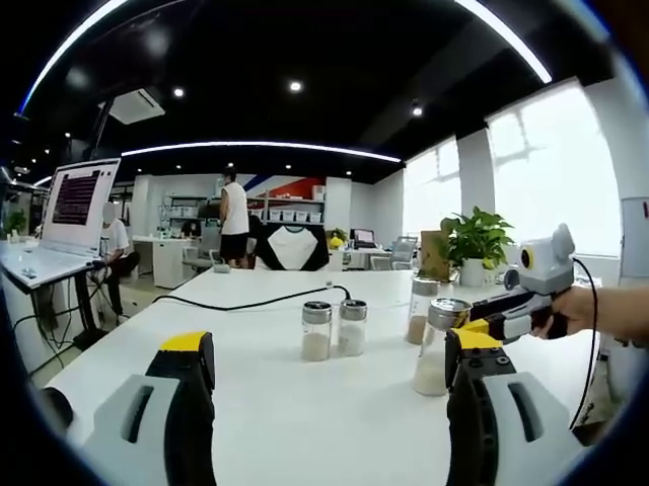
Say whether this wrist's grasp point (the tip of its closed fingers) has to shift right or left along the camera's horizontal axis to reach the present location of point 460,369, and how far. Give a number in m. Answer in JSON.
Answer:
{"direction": "right", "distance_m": 0.060}

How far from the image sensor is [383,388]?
22.0cm

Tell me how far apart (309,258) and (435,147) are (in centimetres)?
314.2

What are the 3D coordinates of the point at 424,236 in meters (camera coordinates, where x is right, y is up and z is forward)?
(0.477, 0.024, 1.030)

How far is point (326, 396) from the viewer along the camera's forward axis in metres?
0.21

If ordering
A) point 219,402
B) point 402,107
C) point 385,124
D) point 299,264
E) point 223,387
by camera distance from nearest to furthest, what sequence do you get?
1. point 219,402
2. point 223,387
3. point 299,264
4. point 402,107
5. point 385,124

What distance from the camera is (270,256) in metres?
1.24

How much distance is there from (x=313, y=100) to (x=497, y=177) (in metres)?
2.63

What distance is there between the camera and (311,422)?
158 millimetres

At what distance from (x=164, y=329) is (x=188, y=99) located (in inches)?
130.39

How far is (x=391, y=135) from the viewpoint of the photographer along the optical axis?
10.740 ft

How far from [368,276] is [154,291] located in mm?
2986

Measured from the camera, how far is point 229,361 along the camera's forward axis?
9.81 inches

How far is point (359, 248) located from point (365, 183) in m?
2.73

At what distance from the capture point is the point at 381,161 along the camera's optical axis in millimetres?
4588

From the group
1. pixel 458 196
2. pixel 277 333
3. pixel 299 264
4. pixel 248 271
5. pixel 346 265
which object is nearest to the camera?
pixel 277 333

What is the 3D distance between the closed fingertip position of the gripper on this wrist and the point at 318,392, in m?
0.16

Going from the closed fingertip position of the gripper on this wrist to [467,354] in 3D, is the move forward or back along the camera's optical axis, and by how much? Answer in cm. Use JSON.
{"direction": "back", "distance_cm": 5.0}

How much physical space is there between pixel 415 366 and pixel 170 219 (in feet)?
19.20

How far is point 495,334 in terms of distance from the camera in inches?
5.85

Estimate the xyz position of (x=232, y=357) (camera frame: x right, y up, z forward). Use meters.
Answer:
(-0.151, -0.178, 0.263)

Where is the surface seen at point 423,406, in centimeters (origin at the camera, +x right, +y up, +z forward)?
(10.6, -19.2, 17.4)

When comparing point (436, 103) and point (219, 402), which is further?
point (436, 103)

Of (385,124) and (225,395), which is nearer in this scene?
(225,395)

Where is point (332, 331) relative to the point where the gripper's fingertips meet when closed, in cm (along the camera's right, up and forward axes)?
(0.3, -13.2, 27.8)

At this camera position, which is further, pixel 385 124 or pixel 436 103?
pixel 385 124

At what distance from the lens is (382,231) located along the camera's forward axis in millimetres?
4921
